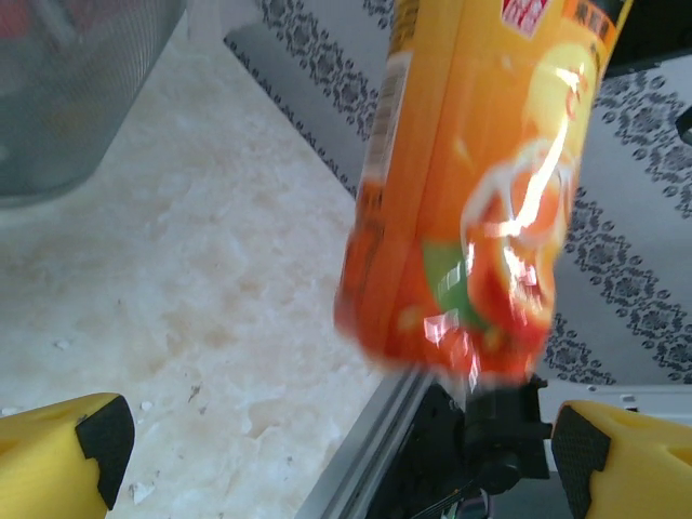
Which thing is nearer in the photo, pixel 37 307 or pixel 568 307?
pixel 37 307

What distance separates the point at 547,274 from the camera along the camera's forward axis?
110mm

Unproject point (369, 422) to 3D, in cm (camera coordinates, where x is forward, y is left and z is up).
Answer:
(44.0, -3.2, -16.5)

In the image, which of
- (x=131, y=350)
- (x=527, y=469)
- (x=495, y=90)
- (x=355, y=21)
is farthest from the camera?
(x=355, y=21)

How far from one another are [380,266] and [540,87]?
0.06 metres

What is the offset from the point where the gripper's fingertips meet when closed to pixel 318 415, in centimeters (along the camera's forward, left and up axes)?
(31.0, 2.0, -11.1)

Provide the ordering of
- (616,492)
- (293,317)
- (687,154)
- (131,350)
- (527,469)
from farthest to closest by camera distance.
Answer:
(687,154), (293,317), (527,469), (131,350), (616,492)

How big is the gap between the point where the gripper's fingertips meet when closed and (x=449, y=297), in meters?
0.04

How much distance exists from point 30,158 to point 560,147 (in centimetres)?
33.0

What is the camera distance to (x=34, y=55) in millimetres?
219

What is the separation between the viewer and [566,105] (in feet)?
0.33

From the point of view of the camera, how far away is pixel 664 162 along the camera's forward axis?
51.0cm

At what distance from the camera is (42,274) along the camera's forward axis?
0.32 meters

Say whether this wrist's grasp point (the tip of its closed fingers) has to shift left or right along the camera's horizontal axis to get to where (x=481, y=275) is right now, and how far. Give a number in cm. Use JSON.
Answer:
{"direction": "right", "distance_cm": 3.4}

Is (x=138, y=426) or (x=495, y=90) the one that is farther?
(x=138, y=426)

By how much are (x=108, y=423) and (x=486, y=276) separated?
9.0 centimetres

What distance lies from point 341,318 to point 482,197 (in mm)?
50

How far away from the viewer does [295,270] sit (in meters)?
0.49

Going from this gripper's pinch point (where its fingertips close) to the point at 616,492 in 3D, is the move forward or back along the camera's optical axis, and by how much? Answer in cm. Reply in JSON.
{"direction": "back", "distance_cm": 2.0}

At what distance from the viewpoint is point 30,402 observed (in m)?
0.27

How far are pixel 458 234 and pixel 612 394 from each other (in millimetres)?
326

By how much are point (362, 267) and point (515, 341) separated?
0.143 feet

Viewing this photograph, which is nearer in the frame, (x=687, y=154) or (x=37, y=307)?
(x=37, y=307)

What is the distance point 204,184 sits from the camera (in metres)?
0.47

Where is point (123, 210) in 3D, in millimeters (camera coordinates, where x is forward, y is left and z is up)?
(386, 196, 48)

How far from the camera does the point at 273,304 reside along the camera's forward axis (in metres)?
0.44

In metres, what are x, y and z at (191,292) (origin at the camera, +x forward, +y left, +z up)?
(0.386, 0.134, -0.027)
